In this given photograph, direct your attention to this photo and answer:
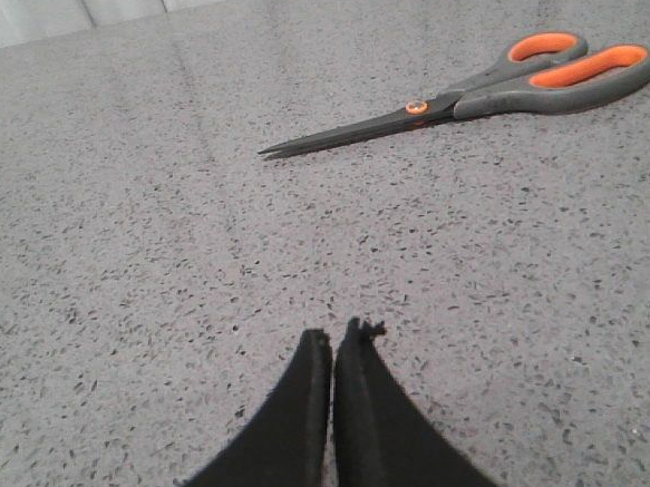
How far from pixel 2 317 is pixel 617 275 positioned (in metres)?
0.219

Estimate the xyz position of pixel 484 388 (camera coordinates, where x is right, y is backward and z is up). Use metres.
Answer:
(0.044, -0.153, -0.040)

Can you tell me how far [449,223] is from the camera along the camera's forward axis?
0.687ft

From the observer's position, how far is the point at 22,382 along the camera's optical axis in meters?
0.186

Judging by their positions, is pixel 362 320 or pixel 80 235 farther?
pixel 80 235

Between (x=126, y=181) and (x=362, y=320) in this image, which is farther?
(x=126, y=181)

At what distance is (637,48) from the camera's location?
0.892ft

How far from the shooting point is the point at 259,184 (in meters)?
0.256

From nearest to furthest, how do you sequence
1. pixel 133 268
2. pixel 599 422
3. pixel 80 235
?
pixel 599 422 → pixel 133 268 → pixel 80 235

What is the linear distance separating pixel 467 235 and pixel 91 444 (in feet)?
0.456

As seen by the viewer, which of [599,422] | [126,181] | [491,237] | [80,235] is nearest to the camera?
[599,422]

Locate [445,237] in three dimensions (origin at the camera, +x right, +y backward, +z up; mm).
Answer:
(45, -204, 2)

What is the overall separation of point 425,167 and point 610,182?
0.073 m

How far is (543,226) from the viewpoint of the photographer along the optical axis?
0.198m

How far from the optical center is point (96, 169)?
0.975 ft

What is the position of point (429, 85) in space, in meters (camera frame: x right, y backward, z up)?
(0.060, -0.308, 0.090)

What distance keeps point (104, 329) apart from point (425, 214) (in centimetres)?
12.6

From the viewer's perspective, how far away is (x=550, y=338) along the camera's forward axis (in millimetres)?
162

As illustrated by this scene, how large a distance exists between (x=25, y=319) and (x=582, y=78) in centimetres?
27.3

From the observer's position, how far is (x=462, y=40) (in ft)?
1.148

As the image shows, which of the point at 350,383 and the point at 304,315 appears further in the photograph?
the point at 304,315

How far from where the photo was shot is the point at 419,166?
0.244 metres

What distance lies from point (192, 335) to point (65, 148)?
19.6 cm
